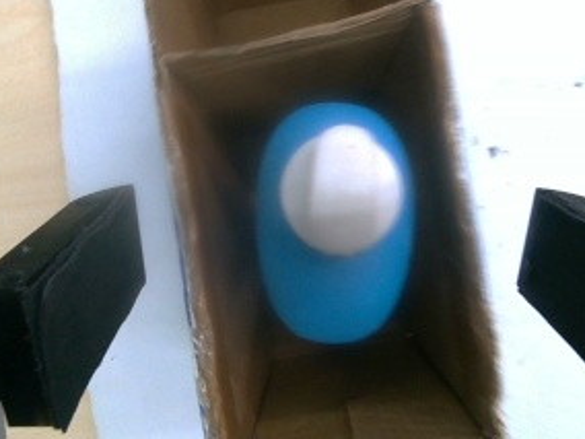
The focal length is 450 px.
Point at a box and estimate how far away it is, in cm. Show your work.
Pixel: (349, 31)
Edge pixels: (178, 210), (459, 171)
Apparent span = sqrt((459 - 178)**2 + (210 - 171)**2) = 284 px
True span ~ 9.5 cm
Depth = focal length * true span / apparent span = 450 * 9.5 / 284 = 15.1 cm
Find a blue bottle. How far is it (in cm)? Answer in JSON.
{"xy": [336, 186], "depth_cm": 11.8}
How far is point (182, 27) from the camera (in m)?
0.201
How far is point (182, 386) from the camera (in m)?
0.311
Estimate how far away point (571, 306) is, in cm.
8.4
